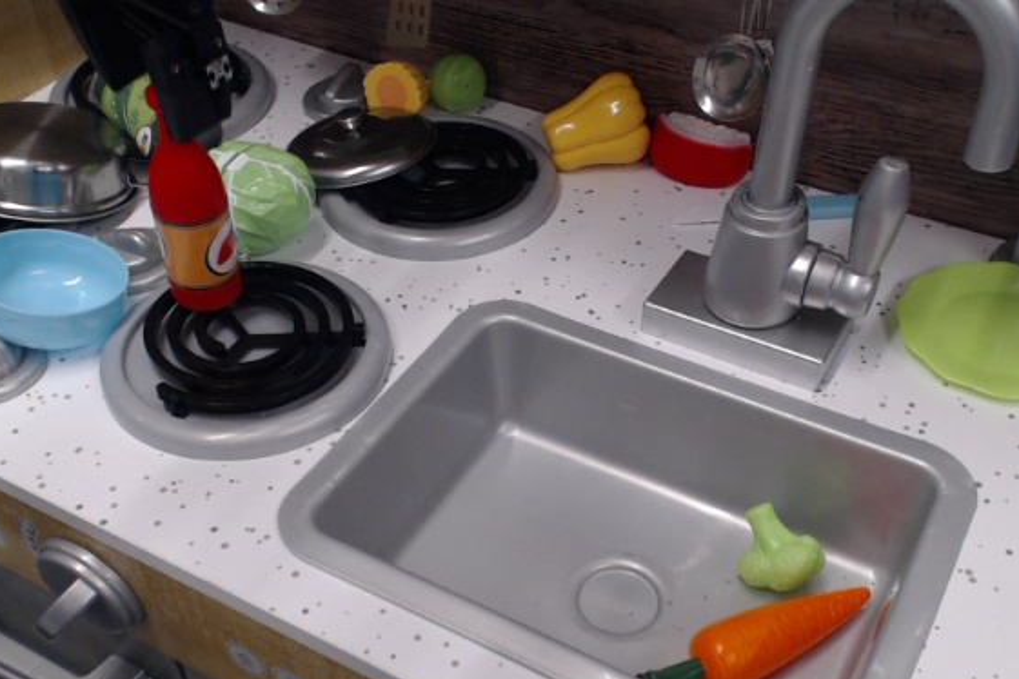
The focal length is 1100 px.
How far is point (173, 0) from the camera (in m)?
0.405
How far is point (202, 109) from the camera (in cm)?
45.1
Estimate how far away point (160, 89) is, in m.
0.429
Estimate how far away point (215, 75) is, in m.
0.417
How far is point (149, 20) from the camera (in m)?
0.427
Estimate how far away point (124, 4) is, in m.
0.431
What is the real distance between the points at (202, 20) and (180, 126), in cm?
5.5
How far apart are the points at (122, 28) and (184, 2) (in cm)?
7.2
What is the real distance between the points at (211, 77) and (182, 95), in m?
0.019
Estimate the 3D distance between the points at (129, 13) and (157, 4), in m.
0.032
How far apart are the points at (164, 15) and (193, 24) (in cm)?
1.2
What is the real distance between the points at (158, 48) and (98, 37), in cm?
6.0
